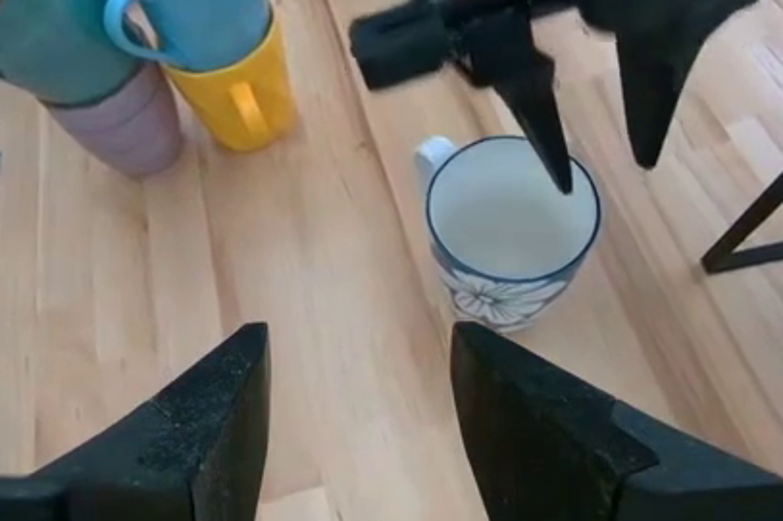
The lateral move that lines the hand up with the yellow handle is 52 millimeters left.
Looking down the gripper's axis, the fingertips are behind the yellow handle by 327 millimeters.
